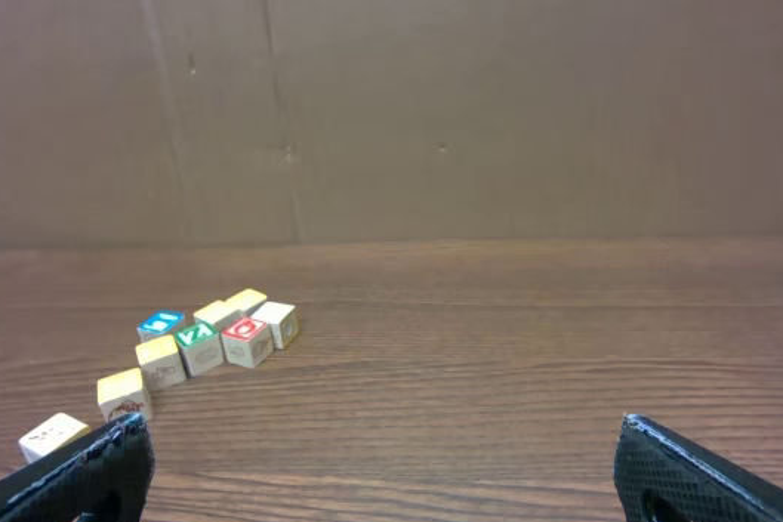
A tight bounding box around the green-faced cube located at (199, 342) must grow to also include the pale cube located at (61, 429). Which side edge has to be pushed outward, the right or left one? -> Left
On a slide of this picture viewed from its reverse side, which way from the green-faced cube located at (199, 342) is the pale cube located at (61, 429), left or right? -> Right
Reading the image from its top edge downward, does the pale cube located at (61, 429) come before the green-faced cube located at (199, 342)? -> No
